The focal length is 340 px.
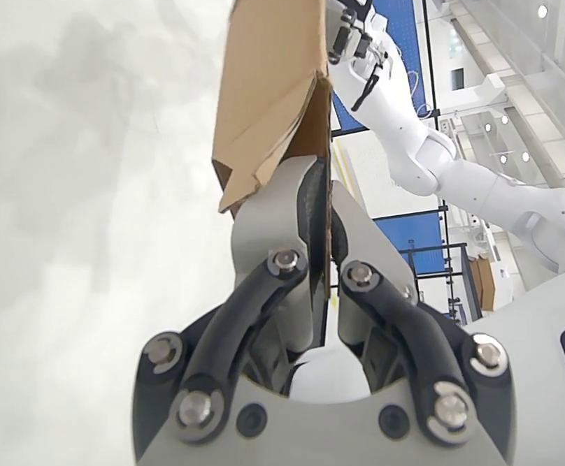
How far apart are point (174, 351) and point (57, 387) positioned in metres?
0.220

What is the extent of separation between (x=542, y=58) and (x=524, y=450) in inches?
248.05

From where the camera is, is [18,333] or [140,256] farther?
[140,256]

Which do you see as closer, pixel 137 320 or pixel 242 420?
pixel 242 420

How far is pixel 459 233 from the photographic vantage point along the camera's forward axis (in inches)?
172.19

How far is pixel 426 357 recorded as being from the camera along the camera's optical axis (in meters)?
0.068

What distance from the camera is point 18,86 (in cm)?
22.6

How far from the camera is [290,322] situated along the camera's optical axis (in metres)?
0.094

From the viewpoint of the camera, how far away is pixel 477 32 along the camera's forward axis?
17.427 feet

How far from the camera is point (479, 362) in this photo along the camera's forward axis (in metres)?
0.069

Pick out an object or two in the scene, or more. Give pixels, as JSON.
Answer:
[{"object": "carton", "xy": [276, 61]}]

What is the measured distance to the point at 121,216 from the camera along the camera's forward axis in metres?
0.307

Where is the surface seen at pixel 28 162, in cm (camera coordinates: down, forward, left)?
(-4.7, 23.3, 16.9)

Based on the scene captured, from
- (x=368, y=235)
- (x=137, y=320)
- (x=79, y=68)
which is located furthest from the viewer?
(x=137, y=320)

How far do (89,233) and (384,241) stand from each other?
0.823 ft

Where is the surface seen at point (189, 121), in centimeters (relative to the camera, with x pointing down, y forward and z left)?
(-13.4, 40.5, 11.2)

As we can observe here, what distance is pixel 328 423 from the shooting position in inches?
2.45

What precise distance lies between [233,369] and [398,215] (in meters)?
3.984
